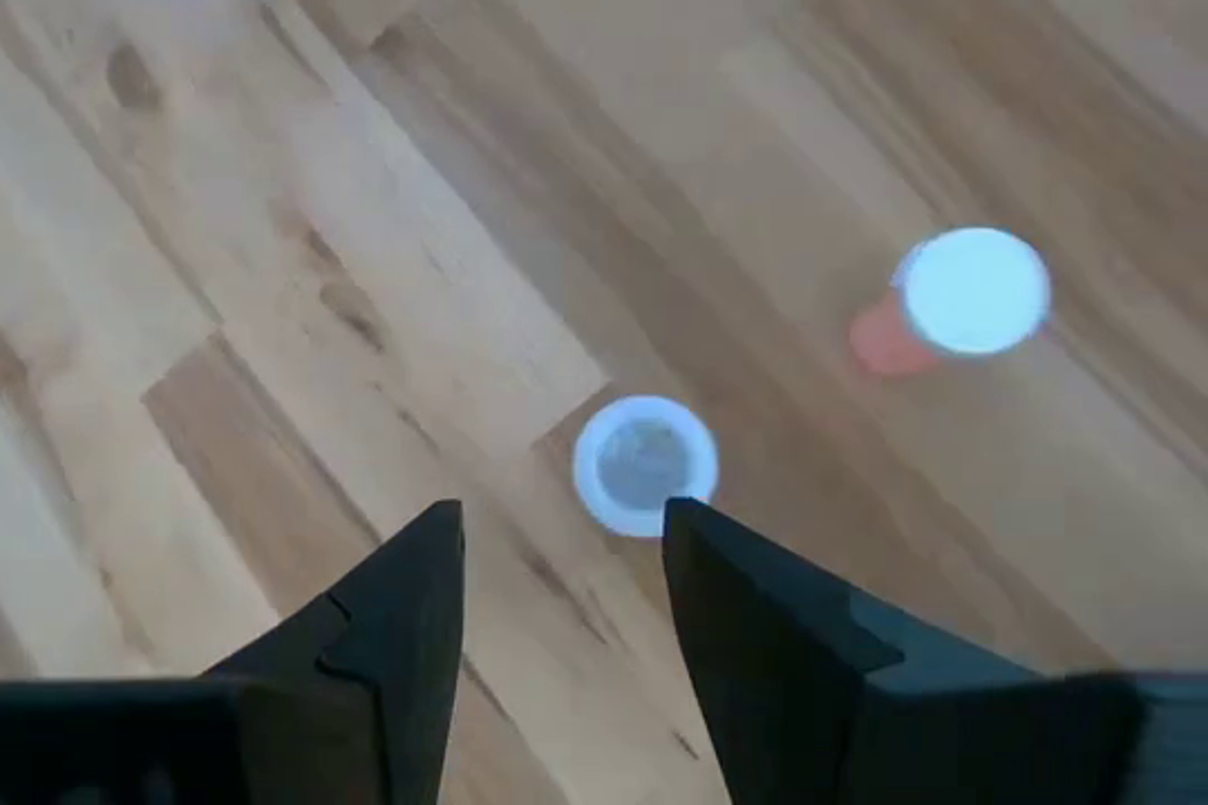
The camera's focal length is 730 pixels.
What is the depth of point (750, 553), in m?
0.085
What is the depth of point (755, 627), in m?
0.076
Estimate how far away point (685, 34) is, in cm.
22.7
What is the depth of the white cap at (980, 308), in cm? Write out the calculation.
True size ≈ 2.6 cm
Edge pixels: (957, 232), (994, 351)
Size in the image = √((994 − 957)² + (351 − 232)²) = 125 px
Depth = focal length × true size / size in the image = 730 × 2.6 / 125 = 15.2 cm
